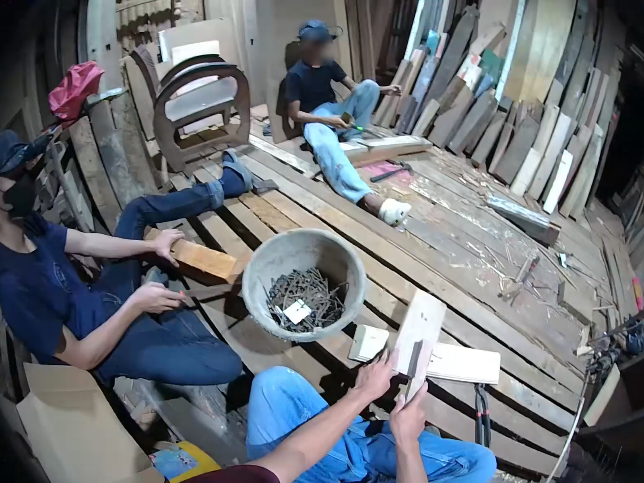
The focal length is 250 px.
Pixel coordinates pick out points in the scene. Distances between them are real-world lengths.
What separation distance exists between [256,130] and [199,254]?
114.6 centimetres

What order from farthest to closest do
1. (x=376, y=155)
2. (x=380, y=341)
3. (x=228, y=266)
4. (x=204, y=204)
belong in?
(x=376, y=155) > (x=204, y=204) > (x=228, y=266) > (x=380, y=341)

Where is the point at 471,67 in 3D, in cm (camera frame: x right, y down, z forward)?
(107.8, -131.0, 124.2)

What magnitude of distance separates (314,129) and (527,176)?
1.465 m

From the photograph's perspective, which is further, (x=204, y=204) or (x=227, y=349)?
(x=204, y=204)

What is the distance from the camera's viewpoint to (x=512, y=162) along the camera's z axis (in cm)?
130.7

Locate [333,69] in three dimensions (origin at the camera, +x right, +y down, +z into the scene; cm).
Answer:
(5.2, -109.1, 129.4)

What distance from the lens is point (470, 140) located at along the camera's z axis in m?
1.427

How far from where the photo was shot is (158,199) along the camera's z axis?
787 millimetres

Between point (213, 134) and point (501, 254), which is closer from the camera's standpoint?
point (501, 254)

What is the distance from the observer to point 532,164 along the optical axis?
1.202 m

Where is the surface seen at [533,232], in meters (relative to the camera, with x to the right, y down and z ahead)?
(1.168, -0.050, 1.005)

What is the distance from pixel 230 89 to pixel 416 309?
1.485 meters

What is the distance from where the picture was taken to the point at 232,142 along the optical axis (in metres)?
1.285

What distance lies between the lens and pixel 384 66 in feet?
6.956

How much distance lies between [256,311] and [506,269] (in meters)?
1.081

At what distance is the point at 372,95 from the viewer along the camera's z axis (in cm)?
124.0

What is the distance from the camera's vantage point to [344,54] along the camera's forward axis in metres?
1.462

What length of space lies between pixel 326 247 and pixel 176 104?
3.881 feet

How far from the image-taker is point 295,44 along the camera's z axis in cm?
103.3

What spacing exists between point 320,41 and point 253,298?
130.8cm

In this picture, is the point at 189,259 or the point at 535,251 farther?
the point at 535,251

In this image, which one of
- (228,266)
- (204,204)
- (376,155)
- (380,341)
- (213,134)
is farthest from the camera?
(213,134)
